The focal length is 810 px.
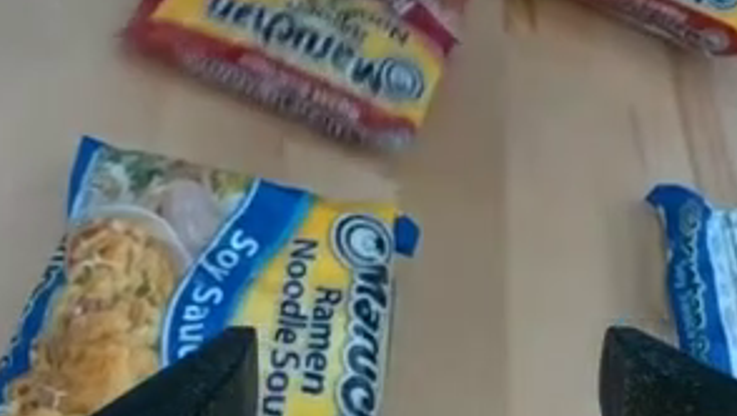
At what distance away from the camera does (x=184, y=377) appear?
8.7 centimetres

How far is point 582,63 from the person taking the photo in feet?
1.361

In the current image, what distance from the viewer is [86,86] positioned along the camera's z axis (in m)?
0.315

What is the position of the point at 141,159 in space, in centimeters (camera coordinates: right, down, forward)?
(-7.5, -1.6, 26.7)

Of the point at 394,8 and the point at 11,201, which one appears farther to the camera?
the point at 394,8

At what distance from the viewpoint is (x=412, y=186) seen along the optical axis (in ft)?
1.082

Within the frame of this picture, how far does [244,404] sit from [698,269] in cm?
26.2

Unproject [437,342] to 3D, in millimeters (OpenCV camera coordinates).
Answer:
(24, 47, 287)

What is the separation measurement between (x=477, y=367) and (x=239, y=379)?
20.4 cm

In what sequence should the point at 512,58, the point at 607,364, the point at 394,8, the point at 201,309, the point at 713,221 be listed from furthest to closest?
the point at 512,58
the point at 394,8
the point at 713,221
the point at 201,309
the point at 607,364

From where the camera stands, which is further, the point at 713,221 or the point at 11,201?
the point at 713,221

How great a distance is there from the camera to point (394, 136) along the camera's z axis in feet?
1.089

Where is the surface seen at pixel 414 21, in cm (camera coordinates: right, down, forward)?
(2.0, -8.3, 36.3)

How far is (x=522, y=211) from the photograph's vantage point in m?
0.338

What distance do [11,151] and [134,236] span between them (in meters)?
0.075

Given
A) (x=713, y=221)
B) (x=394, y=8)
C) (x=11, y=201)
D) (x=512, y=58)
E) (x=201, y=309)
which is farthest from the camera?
(x=512, y=58)

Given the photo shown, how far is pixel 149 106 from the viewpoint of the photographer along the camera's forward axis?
1.039ft

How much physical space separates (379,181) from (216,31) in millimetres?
88

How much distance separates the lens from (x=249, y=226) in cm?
25.5

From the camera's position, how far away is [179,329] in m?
0.224

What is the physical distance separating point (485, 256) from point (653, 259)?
7.8 cm

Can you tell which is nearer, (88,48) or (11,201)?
(11,201)

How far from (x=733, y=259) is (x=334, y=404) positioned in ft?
0.593
